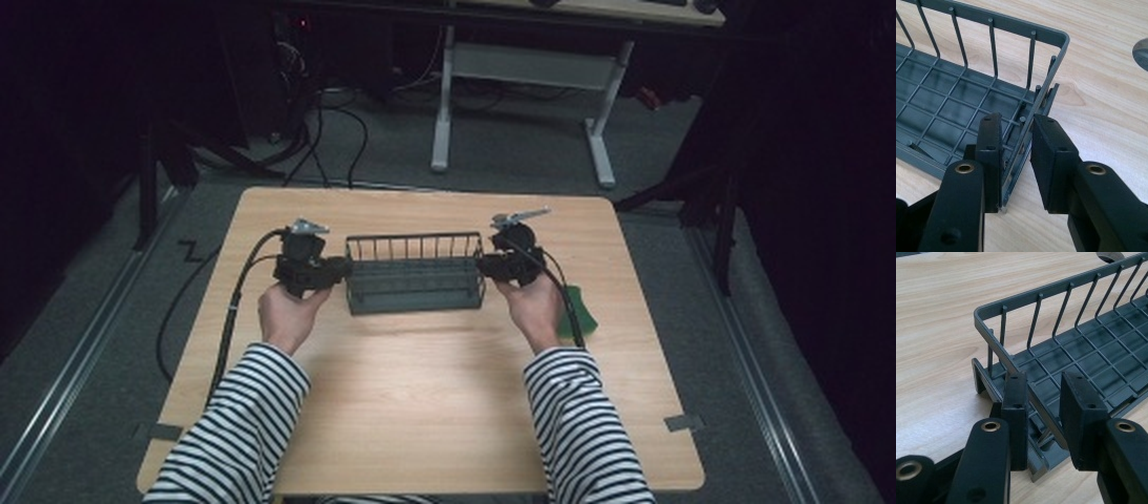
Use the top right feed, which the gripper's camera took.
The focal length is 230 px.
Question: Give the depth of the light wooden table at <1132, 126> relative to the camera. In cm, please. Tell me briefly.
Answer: 21.7 cm.

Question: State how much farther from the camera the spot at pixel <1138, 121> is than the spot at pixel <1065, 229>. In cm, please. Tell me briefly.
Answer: 4.0 cm more distance.

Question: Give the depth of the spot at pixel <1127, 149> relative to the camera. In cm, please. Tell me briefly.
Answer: The depth is 20.7 cm.

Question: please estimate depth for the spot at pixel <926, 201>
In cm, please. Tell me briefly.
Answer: 6.5 cm from the camera.

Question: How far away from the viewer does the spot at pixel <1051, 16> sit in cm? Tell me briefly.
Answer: 27.2 cm or so.

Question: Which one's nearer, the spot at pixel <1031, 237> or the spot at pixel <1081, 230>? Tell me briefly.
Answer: The spot at pixel <1081, 230>, I think.

